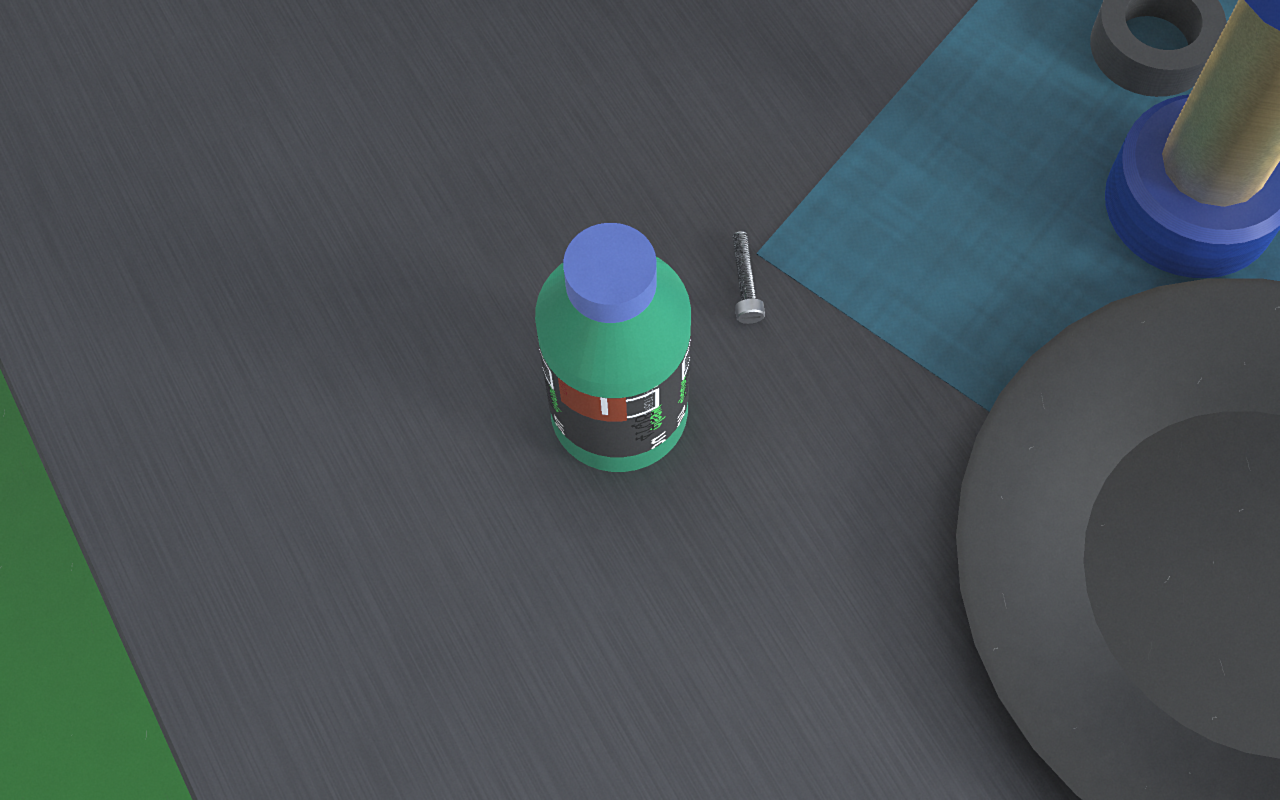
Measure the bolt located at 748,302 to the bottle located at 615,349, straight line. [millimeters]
112 mm
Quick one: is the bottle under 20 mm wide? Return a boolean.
False
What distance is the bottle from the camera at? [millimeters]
Around 524 mm.
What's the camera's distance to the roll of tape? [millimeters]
Close to 655 mm.
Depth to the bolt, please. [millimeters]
Depth: 621 mm.
